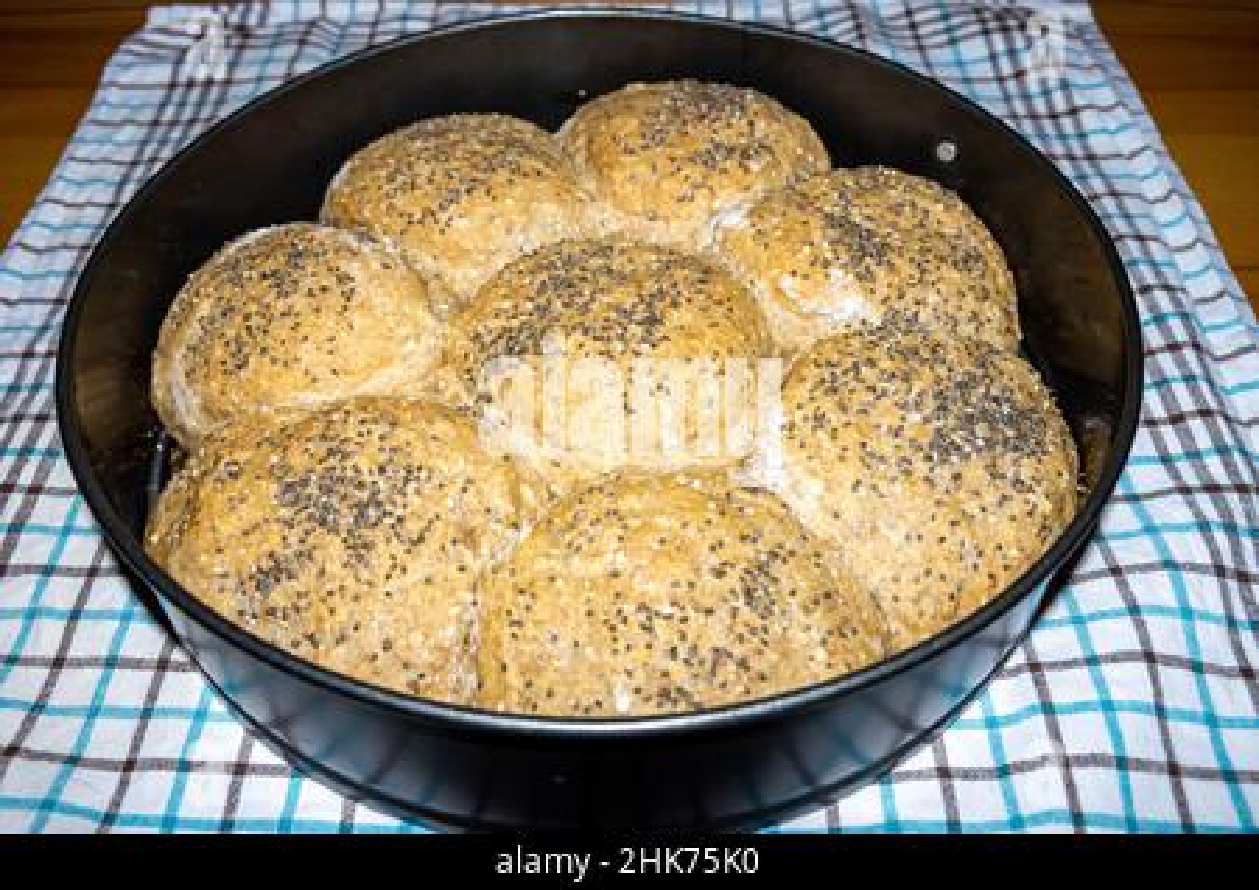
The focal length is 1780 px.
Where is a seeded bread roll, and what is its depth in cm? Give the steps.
Location: (667, 603)
Edge pixels: (485, 617), (860, 591)
Span in pixels = √((860 - 485)² + (617 - 591)²) = 376 px
Real span ≈ 8.2 cm
Distance = focal length × real span / span in pixels = 1780 × 8.2 / 376 = 38.8 cm
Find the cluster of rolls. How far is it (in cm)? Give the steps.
Location: (608, 527)
Edge pixels: (172, 426), (1044, 401)
Span in pixels = √((1044 - 172)² + (426 - 401)²) = 872 px
Real span ≈ 20.6 cm
Distance = focal length × real span / span in pixels = 1780 × 20.6 / 872 = 42.1 cm
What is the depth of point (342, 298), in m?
0.44
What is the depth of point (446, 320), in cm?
45.0
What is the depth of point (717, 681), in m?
0.38
